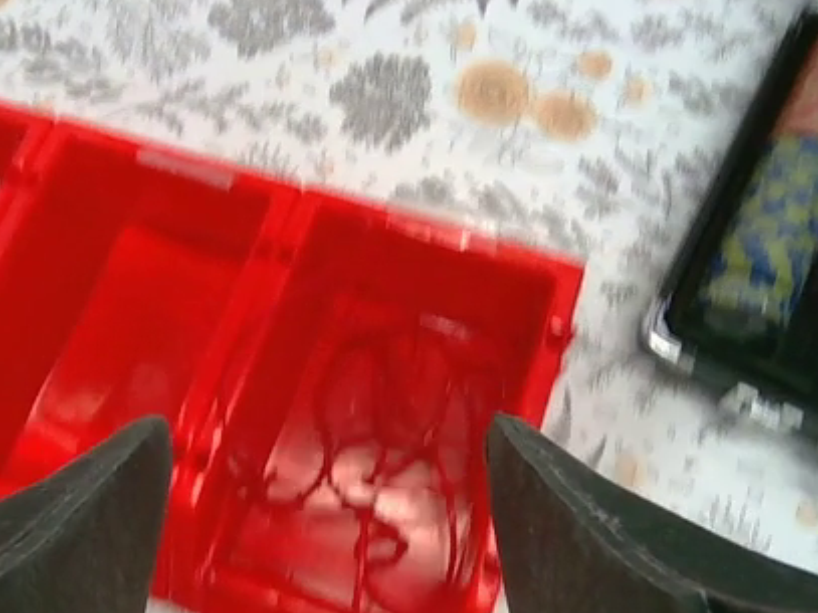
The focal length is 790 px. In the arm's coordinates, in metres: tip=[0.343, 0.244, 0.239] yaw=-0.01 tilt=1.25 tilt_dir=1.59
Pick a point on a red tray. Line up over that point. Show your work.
Red tray: pixel (330, 346)
Going straight down, the gripper lands at: (380, 559)
Gap right in the image ≈ -0.022 m
Gap up in the image ≈ 0.100 m
Image right, in the arm's axes = (cos(yaw), sin(yaw)) = (cos(-0.01), sin(-0.01)) = (1.000, -0.010)
Image up, in the arm's axes = (-sin(yaw), cos(yaw)) = (0.010, 1.000)
Move = gap right × image right + gap up × image up = -0.022 × (1.000, -0.010) + 0.100 × (0.010, 1.000) = (-0.021, 0.100) m
Target = tip + move = (0.343, 0.244) + (-0.021, 0.100) = (0.322, 0.344) m
Length of the move = √((-0.021)² + 0.100²) = 0.102 m
Lined up before the move (within 0.02 m)? 0.102 ≥ 0.02, so no
